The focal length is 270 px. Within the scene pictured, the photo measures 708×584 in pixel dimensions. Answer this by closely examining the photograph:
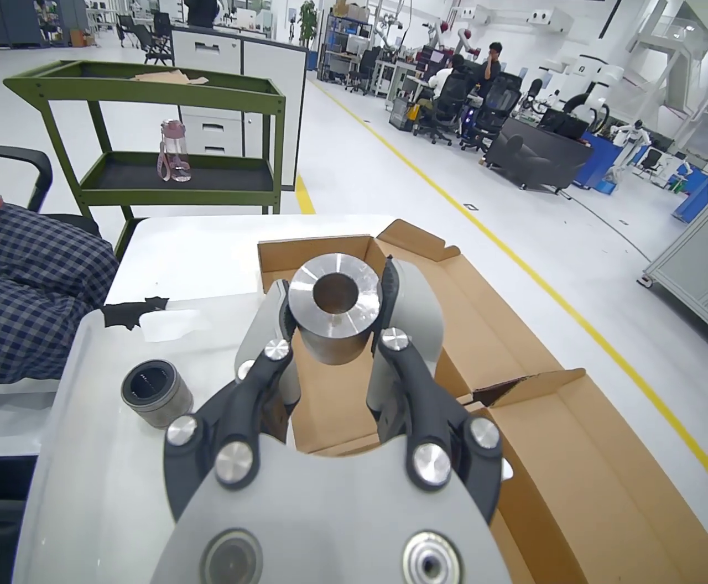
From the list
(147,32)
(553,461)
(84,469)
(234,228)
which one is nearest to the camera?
(84,469)

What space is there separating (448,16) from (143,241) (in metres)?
8.122

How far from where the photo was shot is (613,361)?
1337 millimetres

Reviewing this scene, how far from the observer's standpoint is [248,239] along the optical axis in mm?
547

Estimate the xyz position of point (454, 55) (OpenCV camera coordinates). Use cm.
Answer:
(153.2, -324.1, 352.2)

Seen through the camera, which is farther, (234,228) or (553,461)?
(234,228)

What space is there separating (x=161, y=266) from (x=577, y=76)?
4.425 meters

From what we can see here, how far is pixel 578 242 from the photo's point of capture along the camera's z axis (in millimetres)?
2415

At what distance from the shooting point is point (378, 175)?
8.240ft

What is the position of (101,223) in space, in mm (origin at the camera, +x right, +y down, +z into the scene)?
(-1319, -326, 1358)

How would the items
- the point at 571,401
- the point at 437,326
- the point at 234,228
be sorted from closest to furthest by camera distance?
1. the point at 437,326
2. the point at 571,401
3. the point at 234,228

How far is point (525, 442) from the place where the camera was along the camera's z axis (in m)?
0.285

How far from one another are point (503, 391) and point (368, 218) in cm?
49.1

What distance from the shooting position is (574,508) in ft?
0.804

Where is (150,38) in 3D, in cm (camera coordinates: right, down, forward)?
(-287.1, -360.6, 350.7)

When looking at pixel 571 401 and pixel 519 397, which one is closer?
pixel 519 397

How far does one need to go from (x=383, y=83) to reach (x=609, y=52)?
13.122ft

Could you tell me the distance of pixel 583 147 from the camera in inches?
114.99

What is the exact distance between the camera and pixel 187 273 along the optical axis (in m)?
0.461

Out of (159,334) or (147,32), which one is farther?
(147,32)

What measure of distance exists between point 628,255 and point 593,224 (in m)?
0.581

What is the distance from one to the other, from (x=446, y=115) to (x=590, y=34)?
3348 mm

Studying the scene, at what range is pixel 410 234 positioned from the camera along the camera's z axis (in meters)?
0.535
